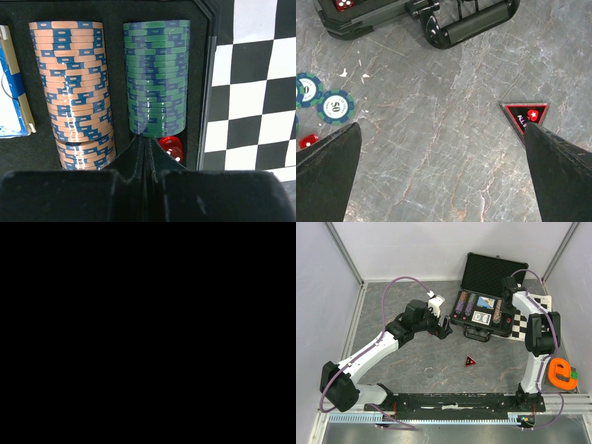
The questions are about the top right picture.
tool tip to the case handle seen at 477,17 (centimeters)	23.7
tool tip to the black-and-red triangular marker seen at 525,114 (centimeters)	23.9
